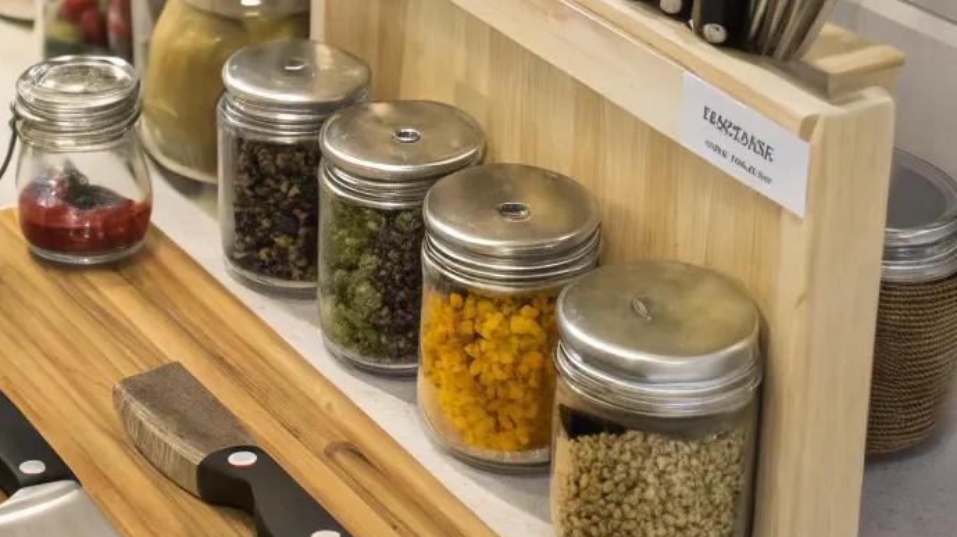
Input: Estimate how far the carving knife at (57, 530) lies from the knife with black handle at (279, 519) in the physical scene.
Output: 0.08 metres.
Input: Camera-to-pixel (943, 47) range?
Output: 1.35 metres.
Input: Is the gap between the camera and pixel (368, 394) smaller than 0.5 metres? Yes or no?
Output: No.
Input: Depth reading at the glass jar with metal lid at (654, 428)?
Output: 1.18 metres.
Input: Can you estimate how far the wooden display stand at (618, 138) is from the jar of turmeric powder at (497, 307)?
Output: 0.09 metres.
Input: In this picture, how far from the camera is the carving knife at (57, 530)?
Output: 1.21 metres.
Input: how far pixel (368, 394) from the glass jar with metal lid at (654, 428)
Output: 0.18 metres.
